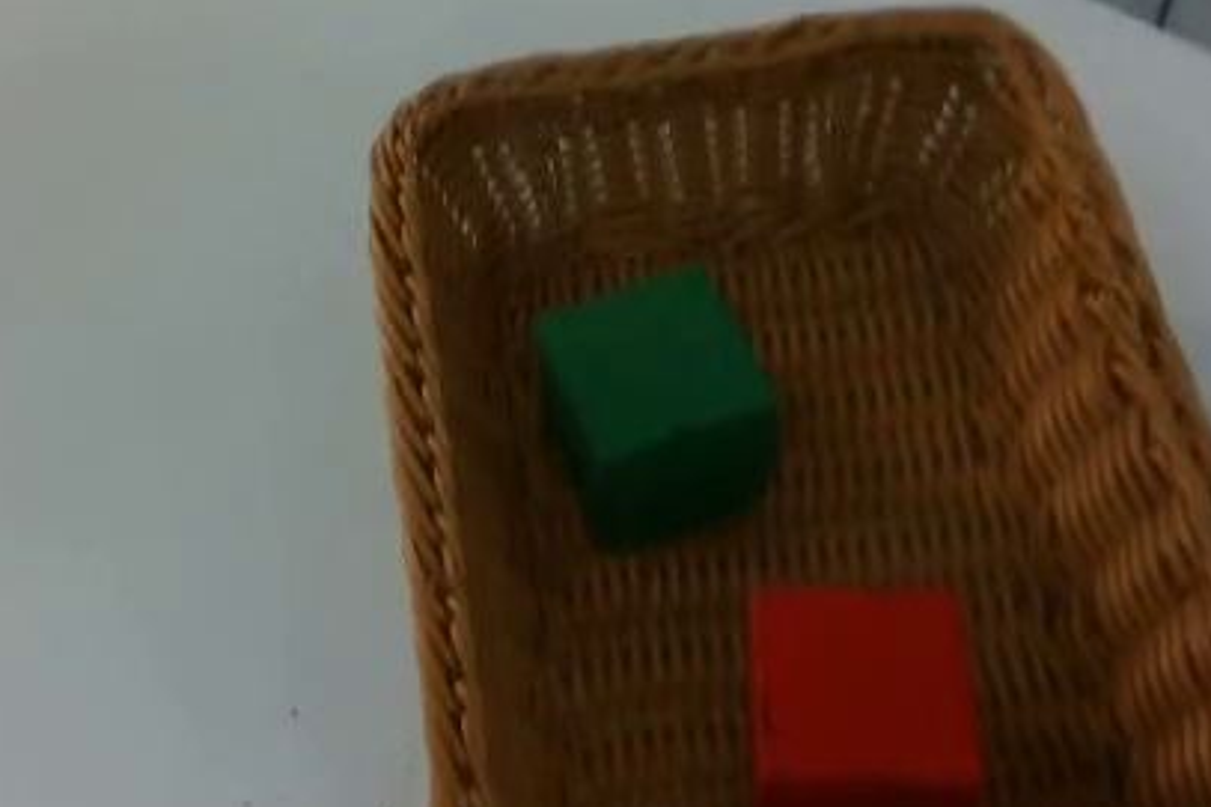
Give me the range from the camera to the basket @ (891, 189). 541 mm.
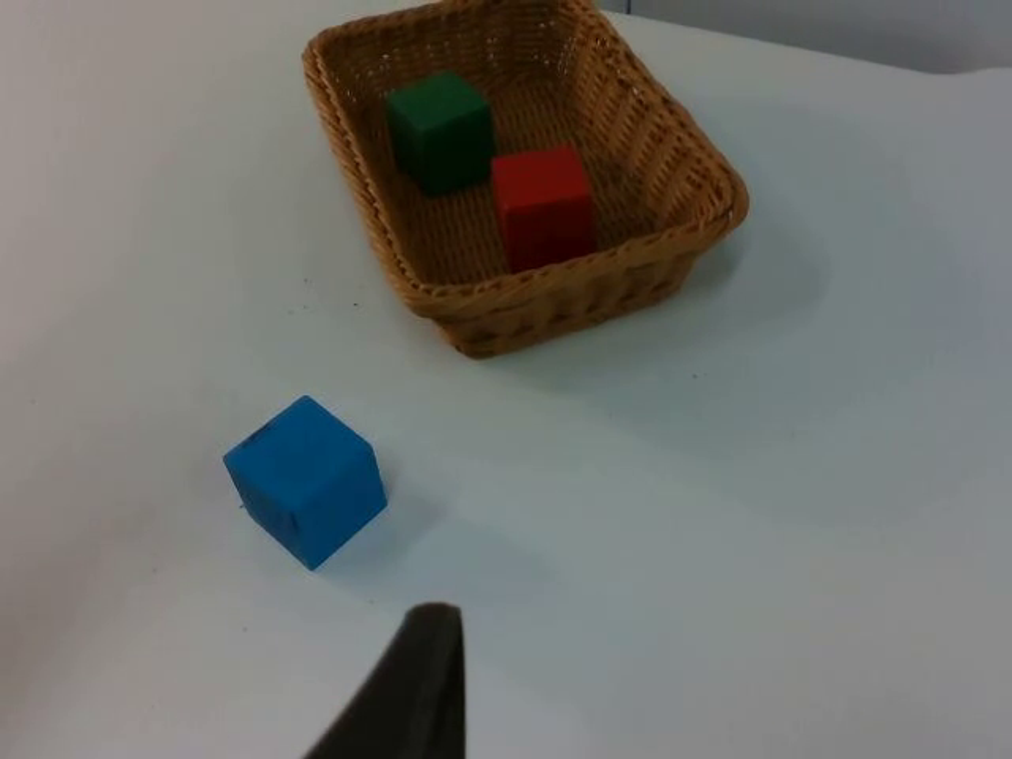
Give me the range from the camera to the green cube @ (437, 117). 574 mm.
